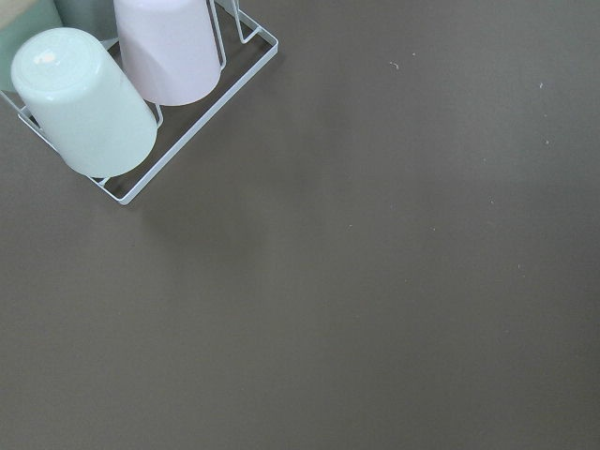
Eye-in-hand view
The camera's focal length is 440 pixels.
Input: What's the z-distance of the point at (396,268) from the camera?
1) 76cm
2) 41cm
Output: 2)
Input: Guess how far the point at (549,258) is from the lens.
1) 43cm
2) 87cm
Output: 1)
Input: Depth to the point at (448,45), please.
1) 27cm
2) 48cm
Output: 2)
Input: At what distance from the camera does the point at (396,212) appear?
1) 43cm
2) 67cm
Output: 1)
